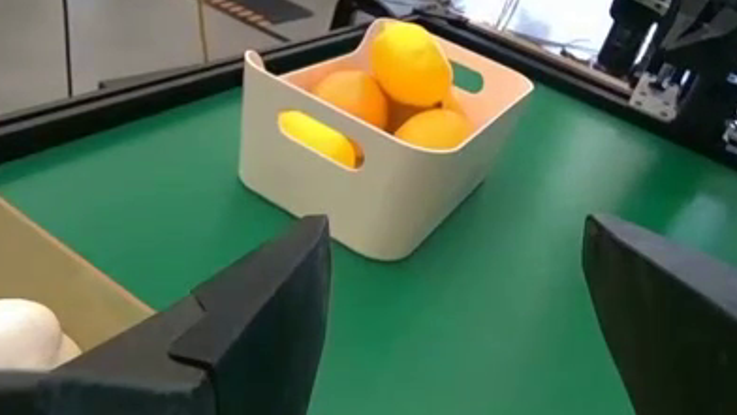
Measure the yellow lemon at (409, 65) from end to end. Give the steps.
Actual span ~ 6.4 cm
Opposite edges: (377, 33), (443, 98)
Apparent span = sqrt((443 - 377)**2 + (98 - 33)**2) = 93 px
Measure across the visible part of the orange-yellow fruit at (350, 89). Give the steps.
Actual span ~ 4.6 cm
Opposite edges: (326, 77), (386, 107)
Apparent span = sqrt((386 - 326)**2 + (107 - 77)**2) = 67 px
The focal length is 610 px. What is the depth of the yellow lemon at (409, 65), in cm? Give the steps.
Depth = focal length * actual span / apparent span = 610 * 6.4 / 93 = 42.0 cm
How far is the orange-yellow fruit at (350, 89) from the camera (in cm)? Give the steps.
Depth = focal length * actual span / apparent span = 610 * 4.6 / 67 = 41.9 cm
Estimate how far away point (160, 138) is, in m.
0.401
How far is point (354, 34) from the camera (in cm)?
64.8
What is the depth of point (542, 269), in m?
0.393
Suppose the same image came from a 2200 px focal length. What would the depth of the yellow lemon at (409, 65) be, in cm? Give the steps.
Depth = focal length * actual span / apparent span = 2200 * 6.4 / 93 = 151.4 cm
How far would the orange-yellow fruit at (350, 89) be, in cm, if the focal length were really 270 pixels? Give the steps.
Depth = focal length * actual span / apparent span = 270 * 4.6 / 67 = 18.5 cm
